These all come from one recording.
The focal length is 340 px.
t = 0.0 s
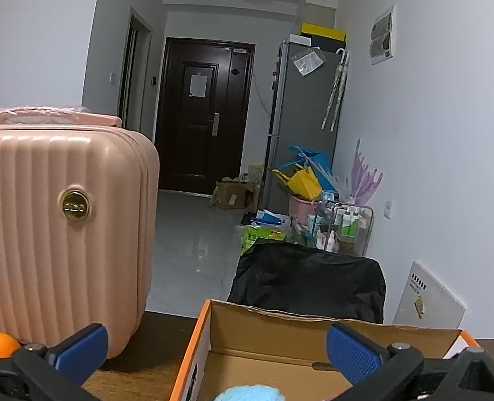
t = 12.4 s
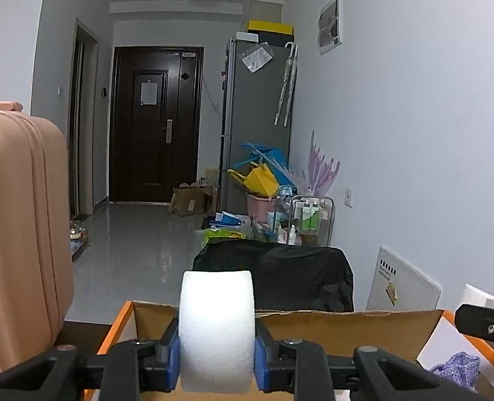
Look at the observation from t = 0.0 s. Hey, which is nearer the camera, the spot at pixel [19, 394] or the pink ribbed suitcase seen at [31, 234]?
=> The spot at pixel [19, 394].
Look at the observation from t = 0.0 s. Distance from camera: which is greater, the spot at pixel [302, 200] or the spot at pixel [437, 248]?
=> The spot at pixel [302, 200].
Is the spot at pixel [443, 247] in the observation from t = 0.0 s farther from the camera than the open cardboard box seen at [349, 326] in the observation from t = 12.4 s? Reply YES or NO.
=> YES.
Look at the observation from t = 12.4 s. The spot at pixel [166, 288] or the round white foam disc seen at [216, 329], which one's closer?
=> The round white foam disc seen at [216, 329].
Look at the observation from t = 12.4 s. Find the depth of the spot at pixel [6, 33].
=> Approximately 186.4 centimetres.
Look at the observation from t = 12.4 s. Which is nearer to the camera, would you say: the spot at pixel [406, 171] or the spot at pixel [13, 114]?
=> The spot at pixel [13, 114].
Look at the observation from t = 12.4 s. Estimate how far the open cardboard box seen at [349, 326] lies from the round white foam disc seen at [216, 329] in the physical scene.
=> Approximately 22.3 centimetres.
